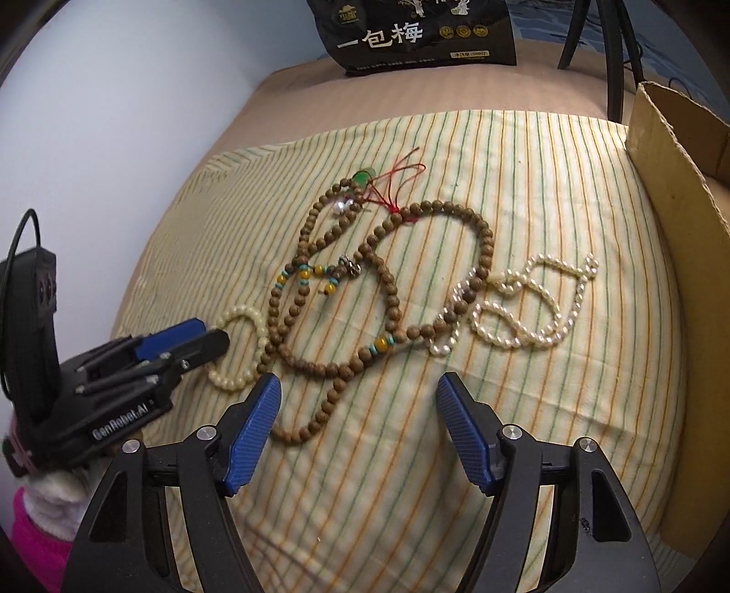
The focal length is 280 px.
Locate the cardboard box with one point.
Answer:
(675, 192)

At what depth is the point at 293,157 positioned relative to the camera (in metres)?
0.230

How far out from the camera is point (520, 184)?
0.136 metres

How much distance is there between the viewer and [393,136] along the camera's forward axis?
0.192 meters

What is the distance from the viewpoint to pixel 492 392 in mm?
105

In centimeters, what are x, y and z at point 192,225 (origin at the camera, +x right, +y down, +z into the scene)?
(-17.8, -8.3, 25.5)

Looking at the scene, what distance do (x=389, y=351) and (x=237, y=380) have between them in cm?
9.7

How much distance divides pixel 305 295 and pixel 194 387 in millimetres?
113

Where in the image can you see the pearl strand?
(529, 306)

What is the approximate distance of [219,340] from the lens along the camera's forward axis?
6.44 inches

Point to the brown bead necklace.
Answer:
[388,292]

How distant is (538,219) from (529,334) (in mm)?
66

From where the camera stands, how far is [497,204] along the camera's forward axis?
137mm

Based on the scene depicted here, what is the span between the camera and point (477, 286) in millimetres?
121

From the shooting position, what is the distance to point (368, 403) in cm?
12.5

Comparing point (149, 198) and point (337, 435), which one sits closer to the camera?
point (337, 435)

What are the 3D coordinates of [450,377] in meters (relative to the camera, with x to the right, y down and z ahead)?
(0.037, 0.030, 0.107)

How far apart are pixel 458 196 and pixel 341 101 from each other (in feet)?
0.700

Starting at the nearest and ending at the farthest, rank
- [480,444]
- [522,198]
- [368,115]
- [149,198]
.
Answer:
1. [480,444]
2. [522,198]
3. [368,115]
4. [149,198]

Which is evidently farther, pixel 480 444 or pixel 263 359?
pixel 263 359
